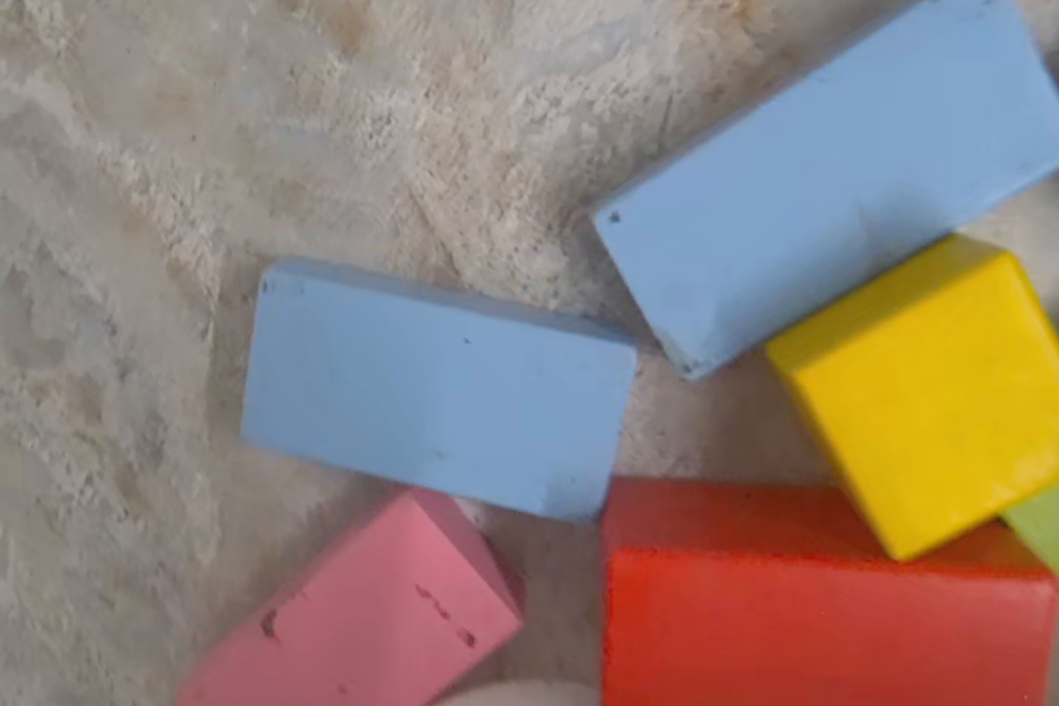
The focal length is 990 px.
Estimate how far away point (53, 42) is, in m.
0.17
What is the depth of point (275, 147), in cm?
16.3
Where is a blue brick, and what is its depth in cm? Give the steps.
Location: (873, 159)
Endpoints: (785, 87), (891, 264)
Size in the image = sqrt((891 - 785)^2 + (264 - 87)^2) = 206 px
Actual size ≈ 2.7 cm
Distance = focal length * actual size / size in the image = 990 * 2.7 / 206 = 13.0 cm
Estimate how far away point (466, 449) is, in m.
0.15
